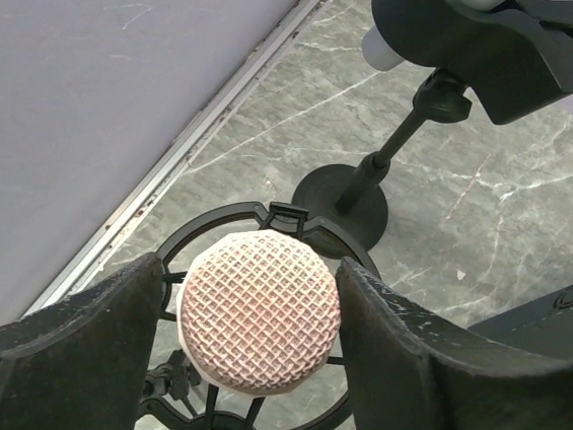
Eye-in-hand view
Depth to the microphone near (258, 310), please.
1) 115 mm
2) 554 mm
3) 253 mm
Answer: 1
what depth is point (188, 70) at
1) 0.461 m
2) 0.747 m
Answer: 1
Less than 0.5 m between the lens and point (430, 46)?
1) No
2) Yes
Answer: 2
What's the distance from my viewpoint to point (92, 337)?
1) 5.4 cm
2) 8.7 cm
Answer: 2
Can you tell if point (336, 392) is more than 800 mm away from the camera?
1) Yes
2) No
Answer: 2
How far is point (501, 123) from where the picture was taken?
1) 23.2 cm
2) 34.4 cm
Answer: 1
